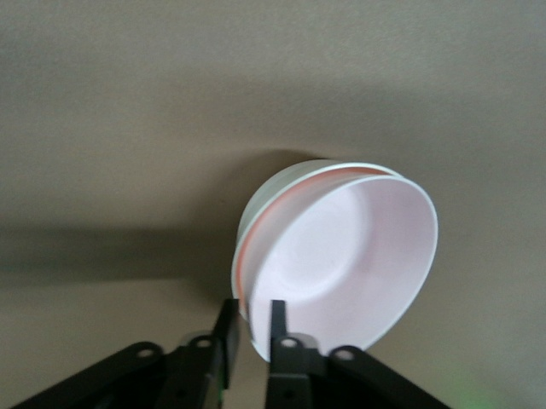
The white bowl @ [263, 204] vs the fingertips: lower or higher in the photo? higher
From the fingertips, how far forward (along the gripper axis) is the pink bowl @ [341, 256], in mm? 58 mm
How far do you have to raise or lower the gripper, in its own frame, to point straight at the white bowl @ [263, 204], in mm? up 64 mm
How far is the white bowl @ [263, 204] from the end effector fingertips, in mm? 65 mm
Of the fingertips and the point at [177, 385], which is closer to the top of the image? the fingertips
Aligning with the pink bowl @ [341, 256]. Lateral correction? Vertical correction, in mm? right 54 mm and up 25 mm
